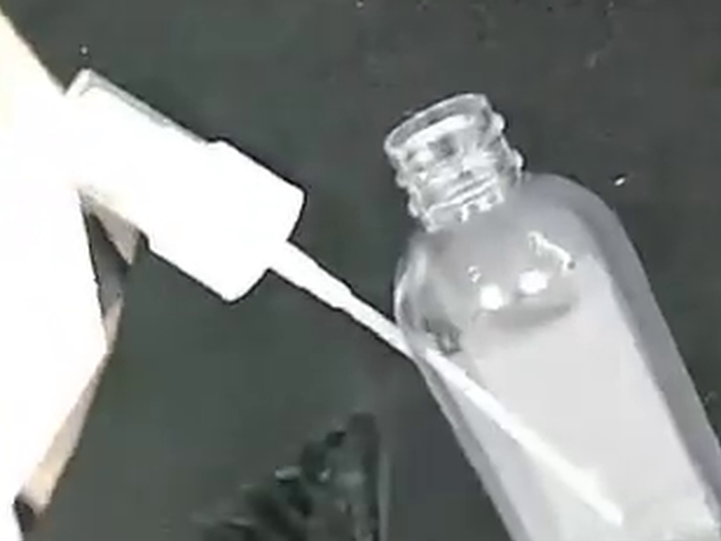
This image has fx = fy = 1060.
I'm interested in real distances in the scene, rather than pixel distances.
The spot at <57, 521> from the spot at <148, 464>, distance? 2.5cm
does the camera sit more than 7.7cm from the spot at <591, 162> Yes
Tell me: the spot at <221, 129> or the spot at <148, 464>, which is nearer the camera? The spot at <221, 129>
Please tell me the depth of the spot at <581, 528> as seen from the camera. 19.7cm
Depth of the spot at <644, 218> from the viewer? 19.2cm
I'd like the distance from the camera to the spot at <434, 19>. 18.0cm
Estimate depth: the spot at <57, 521>. 23.0cm
